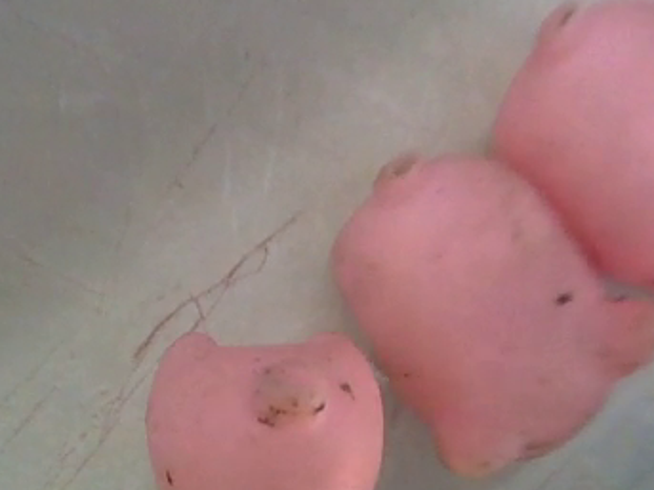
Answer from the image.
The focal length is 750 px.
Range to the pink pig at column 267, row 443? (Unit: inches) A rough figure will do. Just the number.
3
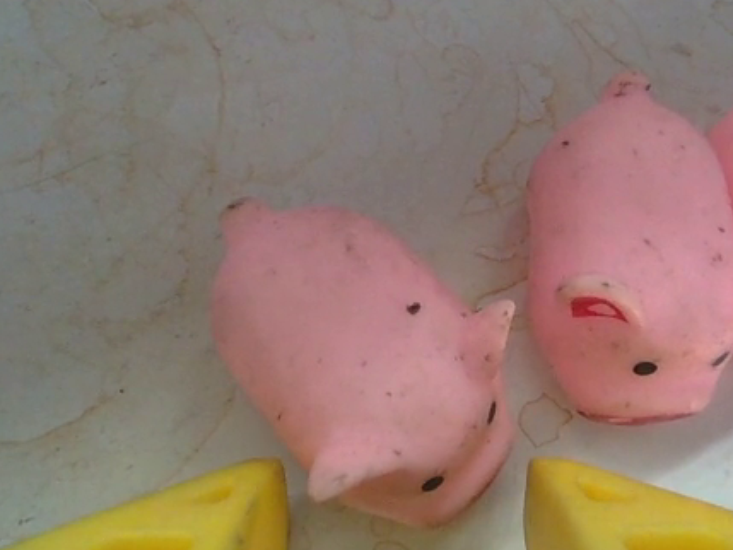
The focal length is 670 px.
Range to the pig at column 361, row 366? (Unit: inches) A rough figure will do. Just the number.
3
